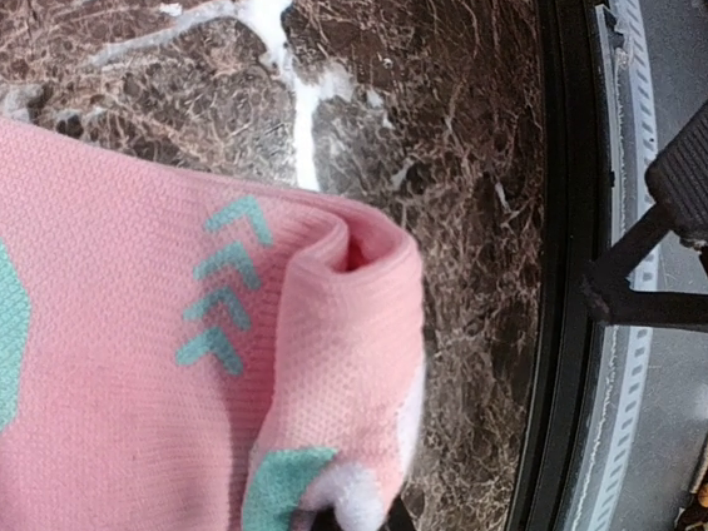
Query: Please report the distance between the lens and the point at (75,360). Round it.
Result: 6 centimetres
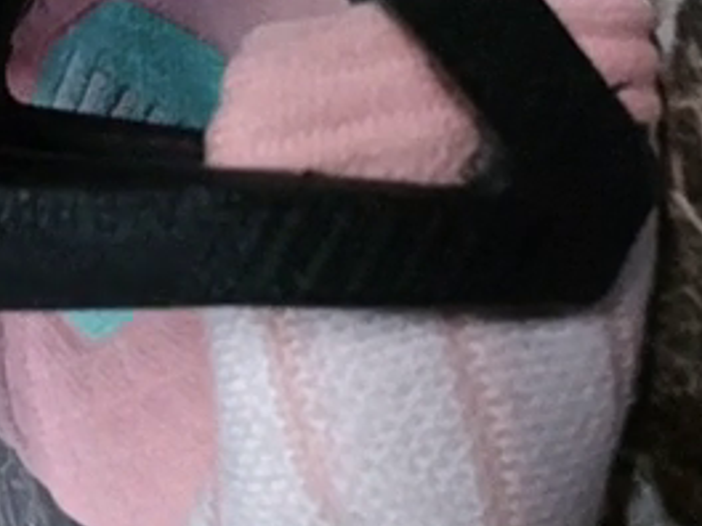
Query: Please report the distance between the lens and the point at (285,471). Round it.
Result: 8 centimetres
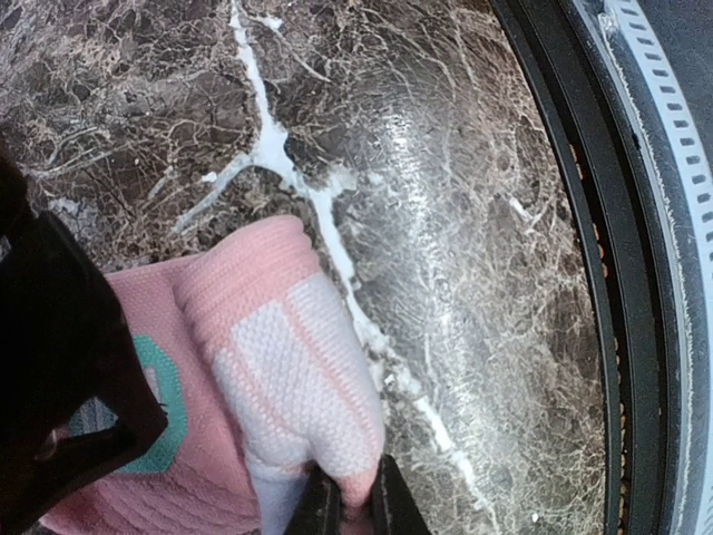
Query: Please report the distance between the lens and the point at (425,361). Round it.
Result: 13 centimetres
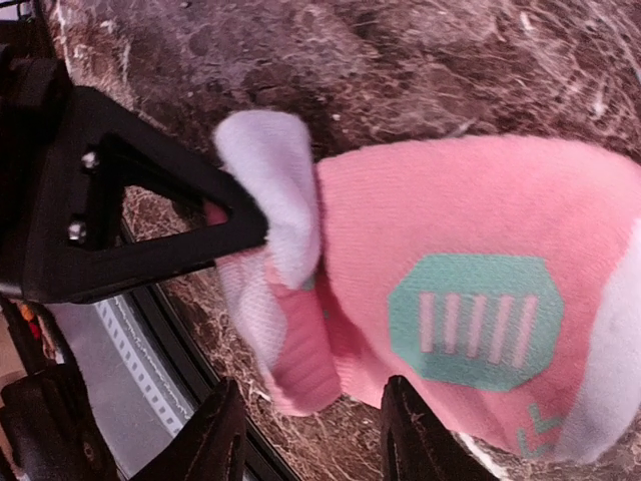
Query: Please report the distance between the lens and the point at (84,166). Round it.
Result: 8 centimetres
